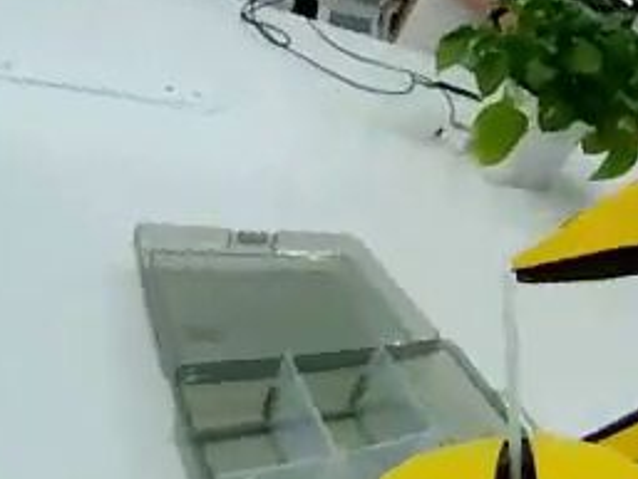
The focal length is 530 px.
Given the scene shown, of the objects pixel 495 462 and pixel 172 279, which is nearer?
pixel 495 462

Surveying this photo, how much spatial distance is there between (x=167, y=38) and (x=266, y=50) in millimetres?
180

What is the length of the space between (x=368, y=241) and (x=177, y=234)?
0.596ft

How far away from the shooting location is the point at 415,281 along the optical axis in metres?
0.41

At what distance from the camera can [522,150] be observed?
2.157ft

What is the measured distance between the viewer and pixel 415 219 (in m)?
0.50

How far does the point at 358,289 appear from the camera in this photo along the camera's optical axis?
1.081ft

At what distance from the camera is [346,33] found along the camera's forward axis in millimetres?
1129

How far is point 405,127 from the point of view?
0.73 meters

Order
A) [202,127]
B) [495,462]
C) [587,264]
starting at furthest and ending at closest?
[202,127], [587,264], [495,462]

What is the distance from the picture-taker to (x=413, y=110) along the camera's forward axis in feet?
2.67

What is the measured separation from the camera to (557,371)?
363mm

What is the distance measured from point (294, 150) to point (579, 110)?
0.37 metres

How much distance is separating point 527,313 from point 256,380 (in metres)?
0.28

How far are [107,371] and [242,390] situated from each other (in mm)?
75

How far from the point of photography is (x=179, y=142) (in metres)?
0.47

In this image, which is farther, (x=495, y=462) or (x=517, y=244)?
(x=517, y=244)

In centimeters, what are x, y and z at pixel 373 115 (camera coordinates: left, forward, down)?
(-7.3, 72.3, -17.4)

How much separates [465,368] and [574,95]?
48.2cm

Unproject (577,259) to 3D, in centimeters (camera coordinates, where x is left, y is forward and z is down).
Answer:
(-7.0, 13.1, 0.6)

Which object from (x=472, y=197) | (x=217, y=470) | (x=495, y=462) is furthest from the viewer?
(x=472, y=197)

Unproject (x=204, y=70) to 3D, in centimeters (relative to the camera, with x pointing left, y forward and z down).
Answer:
(15.5, 63.2, -20.3)

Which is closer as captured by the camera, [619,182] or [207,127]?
[207,127]
